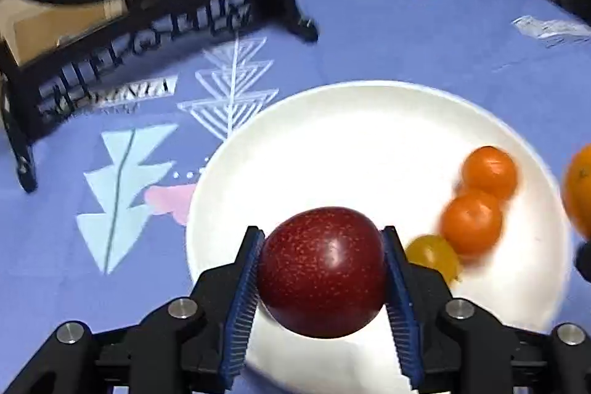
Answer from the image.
Taking the dark red plum as reference, does the yellow tomato at [433, 257] lie to the right or left of it in the picture? Right
Hey, how would you shift the dark red plum at [323, 272] so it ends up where the white plate at [356, 134] is? Use the camera's left/right, up/down and forward/back. A rough figure will do. Right: 30 mm / up: 40 mm / forward: 227 mm
to bring the yellow tomato at [433, 257] to the dark red plum, closer to camera or farther from camera? Closer
